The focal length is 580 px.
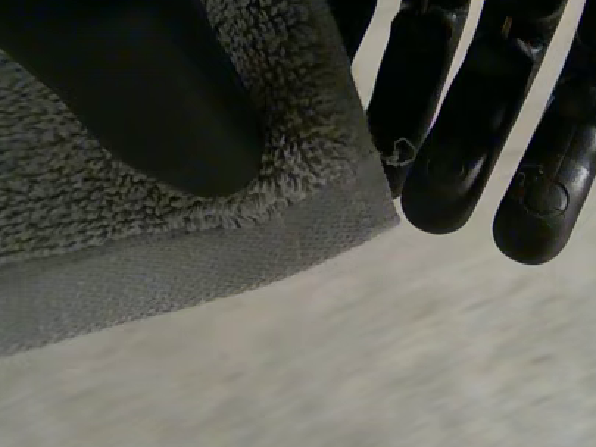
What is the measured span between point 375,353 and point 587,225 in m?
0.307

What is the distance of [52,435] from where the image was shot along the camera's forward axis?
19.99 inches

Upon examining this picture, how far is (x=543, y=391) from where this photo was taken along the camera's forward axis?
0.661m

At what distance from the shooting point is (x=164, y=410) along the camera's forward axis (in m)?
0.536

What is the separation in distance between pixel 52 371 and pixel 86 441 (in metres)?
0.070

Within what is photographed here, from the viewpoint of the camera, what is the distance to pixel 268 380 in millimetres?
564

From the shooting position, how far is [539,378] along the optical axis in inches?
25.95

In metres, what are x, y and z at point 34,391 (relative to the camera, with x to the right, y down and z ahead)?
(-0.220, 0.142, 0.503)

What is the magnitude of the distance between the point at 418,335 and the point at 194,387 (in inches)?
9.30

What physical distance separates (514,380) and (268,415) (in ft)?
0.960

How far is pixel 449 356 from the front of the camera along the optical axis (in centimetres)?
62.2

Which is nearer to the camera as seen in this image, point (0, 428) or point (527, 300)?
point (0, 428)

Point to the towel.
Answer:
(65, 238)

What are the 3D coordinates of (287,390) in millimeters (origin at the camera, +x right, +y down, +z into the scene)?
(-9, 165, 570)

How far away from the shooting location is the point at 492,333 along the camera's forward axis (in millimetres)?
638

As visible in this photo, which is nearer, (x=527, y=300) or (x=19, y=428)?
(x=19, y=428)

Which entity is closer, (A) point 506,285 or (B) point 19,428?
(B) point 19,428

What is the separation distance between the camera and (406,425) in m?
0.610
